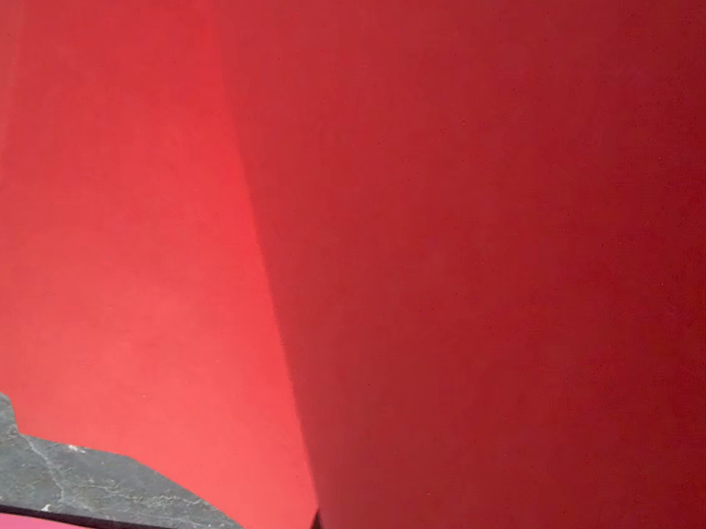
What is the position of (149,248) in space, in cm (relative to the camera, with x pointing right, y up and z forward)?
(-5.8, 0.4, 11.8)

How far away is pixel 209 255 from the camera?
0.117 m

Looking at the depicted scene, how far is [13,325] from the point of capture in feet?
0.442

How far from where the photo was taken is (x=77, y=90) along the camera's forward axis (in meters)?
0.101

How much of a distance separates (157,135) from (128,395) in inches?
3.51

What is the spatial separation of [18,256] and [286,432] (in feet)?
0.322

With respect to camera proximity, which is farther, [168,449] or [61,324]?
[168,449]

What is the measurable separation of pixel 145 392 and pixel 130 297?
0.121 ft

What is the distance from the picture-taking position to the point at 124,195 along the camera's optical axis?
0.111 m

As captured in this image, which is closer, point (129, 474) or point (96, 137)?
point (96, 137)

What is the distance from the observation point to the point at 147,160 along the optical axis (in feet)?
0.350

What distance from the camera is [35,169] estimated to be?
0.110m

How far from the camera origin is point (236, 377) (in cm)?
13.7

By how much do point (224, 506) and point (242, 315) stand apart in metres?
0.093

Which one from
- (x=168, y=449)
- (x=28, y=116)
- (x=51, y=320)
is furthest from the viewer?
(x=168, y=449)

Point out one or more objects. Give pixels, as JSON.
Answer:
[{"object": "top red sheet", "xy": [601, 251]}]

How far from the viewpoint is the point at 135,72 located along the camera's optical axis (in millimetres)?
98

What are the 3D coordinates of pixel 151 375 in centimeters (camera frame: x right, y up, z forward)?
(-6.9, -3.6, 13.9)
